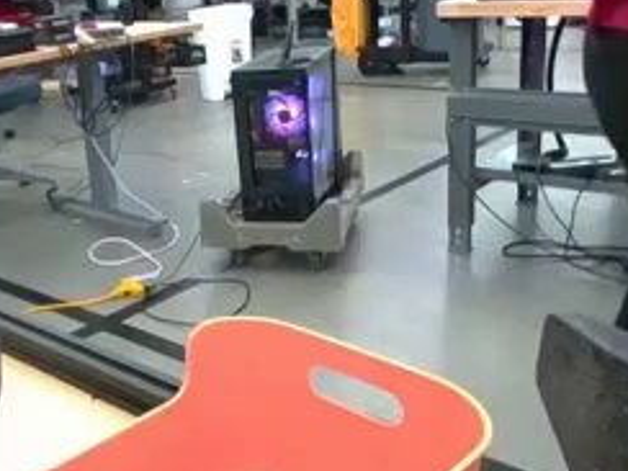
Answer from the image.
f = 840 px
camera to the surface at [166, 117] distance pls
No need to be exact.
The surface at [166, 117] sits about 448 centimetres away.

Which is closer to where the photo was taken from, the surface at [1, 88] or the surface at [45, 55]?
Pretty sure it's the surface at [45, 55].

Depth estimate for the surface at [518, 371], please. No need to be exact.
I'd say 200 centimetres.

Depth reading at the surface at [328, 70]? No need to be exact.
About 260 centimetres.

